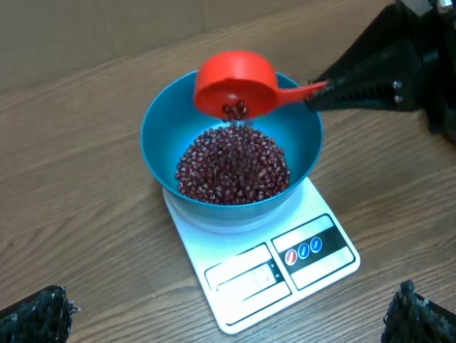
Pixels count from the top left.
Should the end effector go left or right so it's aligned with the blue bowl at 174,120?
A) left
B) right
A
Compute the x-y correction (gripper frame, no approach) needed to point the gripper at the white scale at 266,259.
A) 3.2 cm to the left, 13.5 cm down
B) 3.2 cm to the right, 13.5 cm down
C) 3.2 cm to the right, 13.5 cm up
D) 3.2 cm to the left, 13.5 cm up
B
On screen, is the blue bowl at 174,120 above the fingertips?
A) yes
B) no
A
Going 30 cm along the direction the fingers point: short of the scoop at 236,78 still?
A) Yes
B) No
B
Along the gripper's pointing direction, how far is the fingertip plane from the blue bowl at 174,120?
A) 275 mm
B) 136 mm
A
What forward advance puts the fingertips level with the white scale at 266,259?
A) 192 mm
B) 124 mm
A
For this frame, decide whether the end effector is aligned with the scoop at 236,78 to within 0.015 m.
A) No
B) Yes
A
